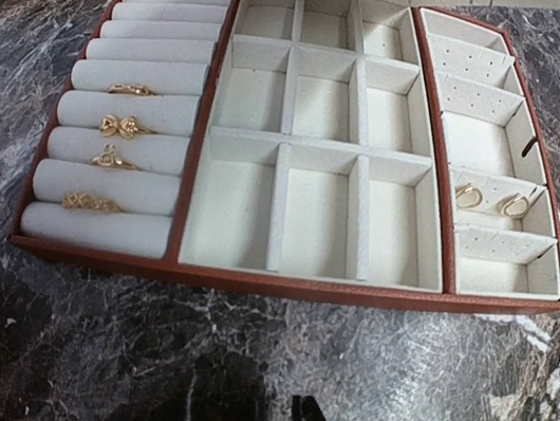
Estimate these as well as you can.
Query: Find the depth of the spot at pixel (29, 315). (Unit: inches) Number only.
Result: 4.4
Query: Give the depth of the spot at pixel (486, 272) relative to the camera. (Unit: inches) Number only.
Result: 5.2
Query: How far from the camera would you say the spot at pixel (240, 19) is? (Unit: inches) Number only.
Result: 6.1
Query: The spot at pixel (353, 213) — depth? (Unit: inches) Number only.
Result: 5.0
Query: Determine whether the spot at pixel (12, 311) is located at a distance greater than 3 inches from the camera. Yes or no?
Result: Yes
Query: Find the distance between the spot at pixel (385, 238) and the camera. (Unit: inches) Number only.
Result: 5.2
Query: How far away does the spot at pixel (123, 396) sit from the point where this was shot? (Unit: inches) Number only.
Result: 4.2
